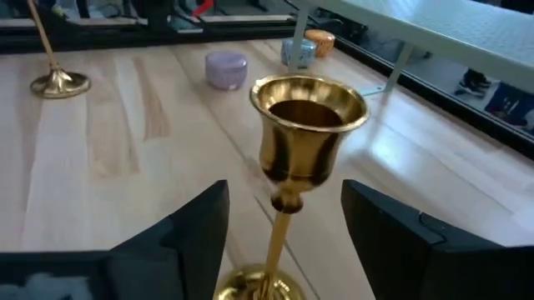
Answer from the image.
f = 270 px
the grey-blue cup at <309, 46> left or right of hand	Right
fingertip approach distance the grey-blue cup at <309, 46>	41.5 cm
distance from fingertips to the gold holder at <312, 109>	3.5 cm
Cam view up-or-down from the gripper axis for the grey-blue cup at <309, 46>	Up
